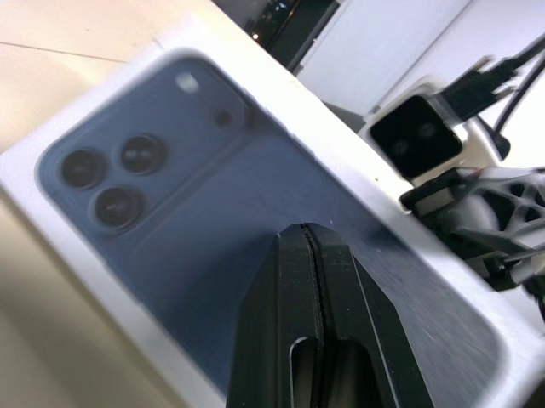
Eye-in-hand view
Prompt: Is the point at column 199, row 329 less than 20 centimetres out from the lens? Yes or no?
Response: Yes

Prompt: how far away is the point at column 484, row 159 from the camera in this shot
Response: 16.9 centimetres

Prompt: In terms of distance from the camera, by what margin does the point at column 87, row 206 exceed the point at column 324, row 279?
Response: 5.3 centimetres

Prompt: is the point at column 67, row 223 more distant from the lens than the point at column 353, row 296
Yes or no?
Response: Yes

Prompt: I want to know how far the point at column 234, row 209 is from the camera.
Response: 11.5 centimetres

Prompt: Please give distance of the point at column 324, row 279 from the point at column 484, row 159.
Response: 14.6 centimetres

